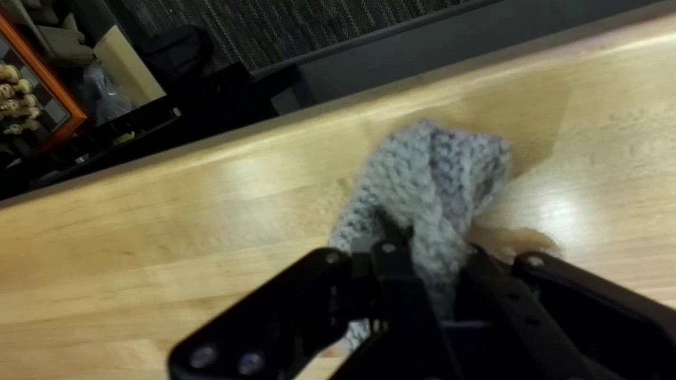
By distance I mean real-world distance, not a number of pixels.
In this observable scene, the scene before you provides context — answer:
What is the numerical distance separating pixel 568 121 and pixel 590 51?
2.4 centimetres

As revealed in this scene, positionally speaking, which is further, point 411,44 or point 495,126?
point 411,44

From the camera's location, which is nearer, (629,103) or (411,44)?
(629,103)

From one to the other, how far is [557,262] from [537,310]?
0.04 metres

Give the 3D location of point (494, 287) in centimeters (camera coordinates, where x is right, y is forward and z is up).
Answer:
(4.0, 9.9, -2.5)

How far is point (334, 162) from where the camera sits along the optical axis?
0.549 feet

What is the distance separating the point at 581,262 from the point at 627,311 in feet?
0.23

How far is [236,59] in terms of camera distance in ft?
3.87

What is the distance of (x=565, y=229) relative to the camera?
0.517 feet

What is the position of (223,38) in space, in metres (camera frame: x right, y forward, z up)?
(-0.343, 1.156, 0.453)

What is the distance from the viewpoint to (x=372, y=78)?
1.12m

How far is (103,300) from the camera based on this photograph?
9.69 inches

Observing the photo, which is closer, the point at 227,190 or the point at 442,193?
the point at 442,193

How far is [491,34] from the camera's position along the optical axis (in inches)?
39.31

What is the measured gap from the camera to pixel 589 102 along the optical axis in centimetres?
13.5

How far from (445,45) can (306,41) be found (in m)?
0.39

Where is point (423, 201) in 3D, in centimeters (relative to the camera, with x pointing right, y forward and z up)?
(2.9, 13.1, -0.4)

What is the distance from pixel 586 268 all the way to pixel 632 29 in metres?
0.09

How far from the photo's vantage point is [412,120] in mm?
152

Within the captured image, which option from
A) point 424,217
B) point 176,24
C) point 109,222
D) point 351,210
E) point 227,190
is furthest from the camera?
point 176,24

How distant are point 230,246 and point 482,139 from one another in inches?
5.30

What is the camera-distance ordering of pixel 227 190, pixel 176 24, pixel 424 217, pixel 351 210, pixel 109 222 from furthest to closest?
pixel 176 24 → pixel 109 222 → pixel 227 190 → pixel 351 210 → pixel 424 217

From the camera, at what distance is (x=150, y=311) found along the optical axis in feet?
0.79
